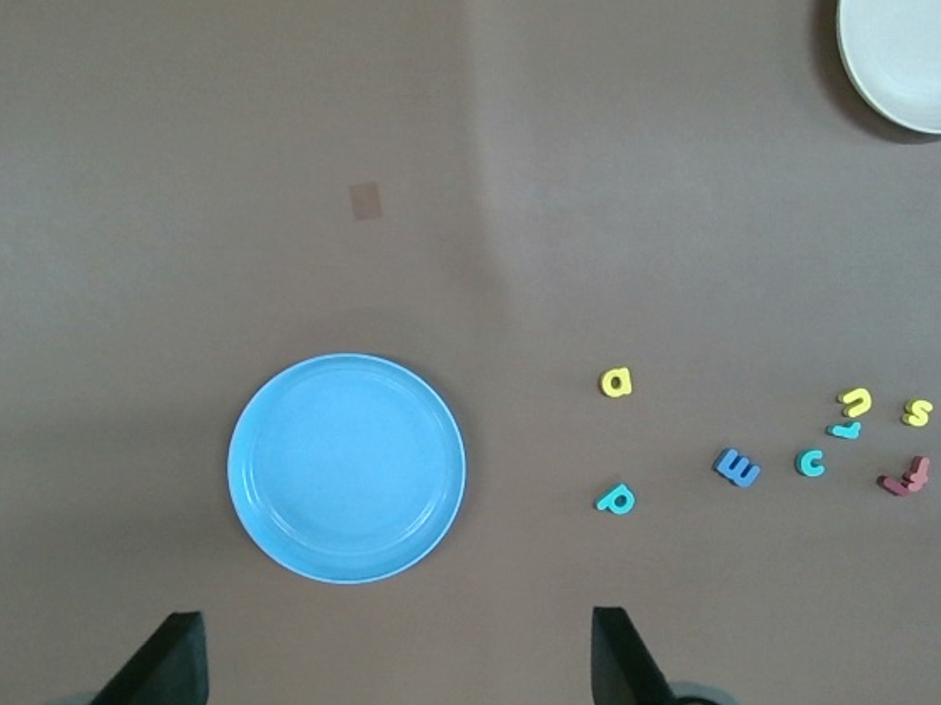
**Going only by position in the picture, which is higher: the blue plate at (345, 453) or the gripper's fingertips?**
The blue plate at (345, 453).

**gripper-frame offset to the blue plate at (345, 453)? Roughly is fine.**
7 cm to the left, 4 cm down, 40 cm forward.

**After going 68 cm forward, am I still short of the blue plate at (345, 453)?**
Nope.

